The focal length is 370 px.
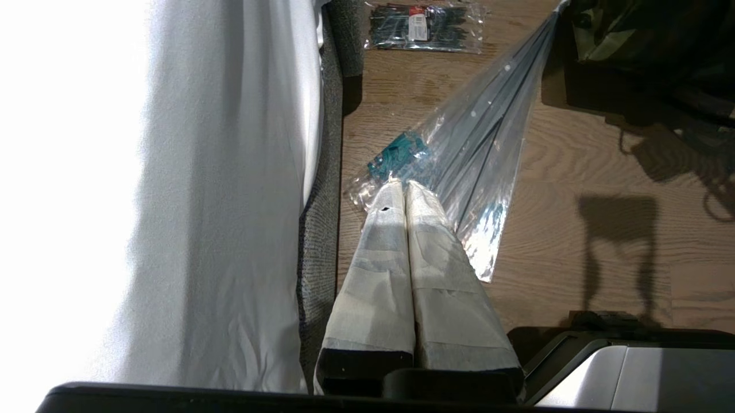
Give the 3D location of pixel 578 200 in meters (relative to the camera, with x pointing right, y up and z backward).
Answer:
(0.383, 0.016, -0.673)

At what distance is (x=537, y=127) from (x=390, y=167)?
0.932ft

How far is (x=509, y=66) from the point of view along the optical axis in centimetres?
68.5

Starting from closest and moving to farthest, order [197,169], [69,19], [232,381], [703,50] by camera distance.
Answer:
[69,19]
[197,169]
[232,381]
[703,50]

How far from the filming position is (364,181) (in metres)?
0.665

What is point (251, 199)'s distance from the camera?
0.695 ft

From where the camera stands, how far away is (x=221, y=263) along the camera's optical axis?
0.187 metres

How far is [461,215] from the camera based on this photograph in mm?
652

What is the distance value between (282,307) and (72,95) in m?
0.194

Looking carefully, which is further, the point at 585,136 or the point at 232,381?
the point at 585,136

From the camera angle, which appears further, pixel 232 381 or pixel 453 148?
pixel 453 148

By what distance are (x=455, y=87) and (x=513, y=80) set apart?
104mm

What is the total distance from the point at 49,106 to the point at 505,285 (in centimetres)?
66.3

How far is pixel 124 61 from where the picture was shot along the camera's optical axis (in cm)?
13.2

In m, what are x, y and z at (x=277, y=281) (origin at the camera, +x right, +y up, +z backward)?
(-0.063, -0.051, -0.268)

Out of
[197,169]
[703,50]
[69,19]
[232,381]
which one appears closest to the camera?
[69,19]

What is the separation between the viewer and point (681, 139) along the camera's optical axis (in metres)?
0.677

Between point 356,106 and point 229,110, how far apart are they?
56.2 cm

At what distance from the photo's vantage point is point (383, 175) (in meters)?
0.653

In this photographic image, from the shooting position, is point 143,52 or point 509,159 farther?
point 509,159

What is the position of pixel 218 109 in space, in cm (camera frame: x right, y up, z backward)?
(-6.6, 4.4, -16.8)

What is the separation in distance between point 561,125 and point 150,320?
0.723 m

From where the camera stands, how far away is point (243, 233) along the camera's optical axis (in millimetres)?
207
